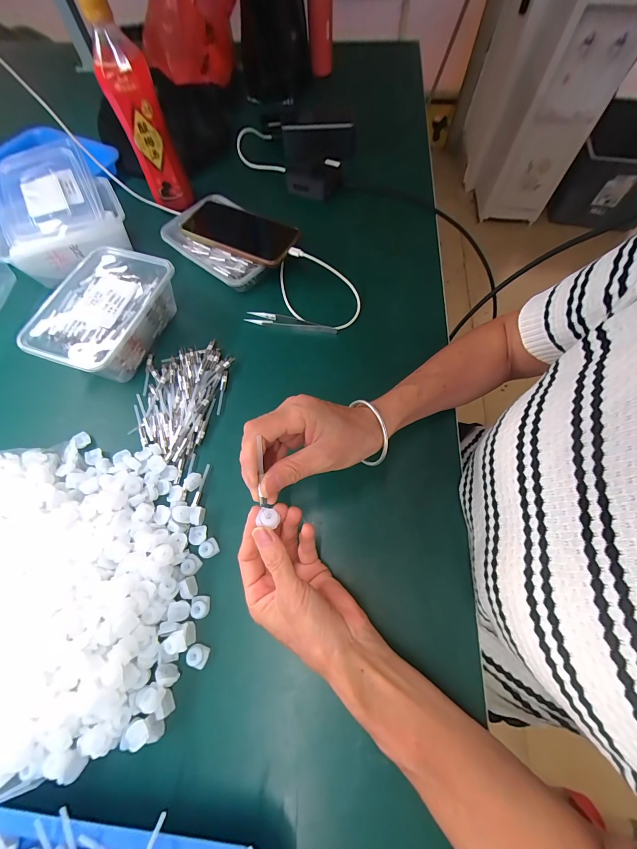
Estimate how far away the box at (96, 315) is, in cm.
39.4
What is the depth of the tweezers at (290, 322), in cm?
42.2
